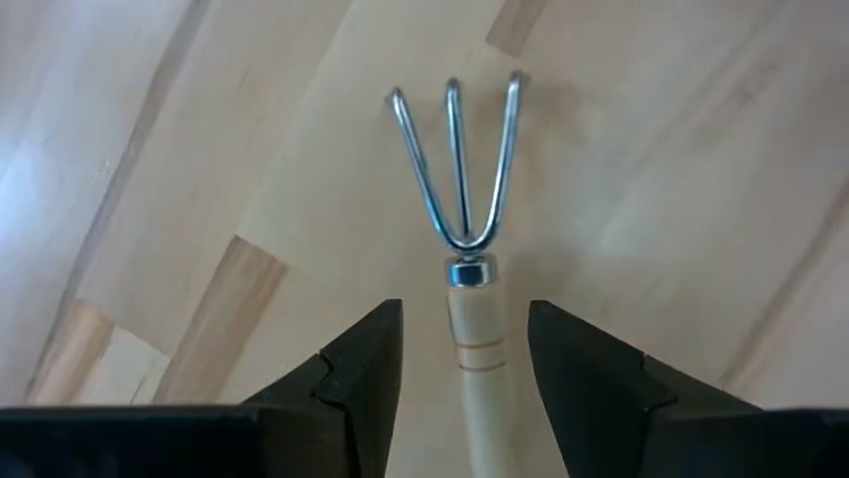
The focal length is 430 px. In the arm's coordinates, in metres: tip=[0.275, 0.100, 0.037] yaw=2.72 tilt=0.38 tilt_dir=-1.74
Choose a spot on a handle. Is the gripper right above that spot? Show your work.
Handle: pixel (474, 359)
Spot straight below the gripper: (468, 311)
Error right in the image ~ 0.002 m
Error up in the image ~ -0.014 m
Image right, in the arm's axes = (cos(yaw), sin(yaw)) = (cos(2.72), sin(2.72)) = (-0.912, 0.409)
Image up, in the arm's axes = (-sin(yaw), cos(yaw)) = (-0.409, -0.912)
Move = error right * image right + error up * image up = 0.002 * (-0.912, 0.409) + (-0.014) * (-0.409, -0.912) = (0.004, 0.014) m
Target = tip + move = (0.275, 0.100) + (0.004, 0.014) = (0.279, 0.114) m
Distance to move = sqrt(0.004**2 + 0.014**2) = 0.015 m
Lined up (within 0.02 m)? 0.015 < 0.02, so yes
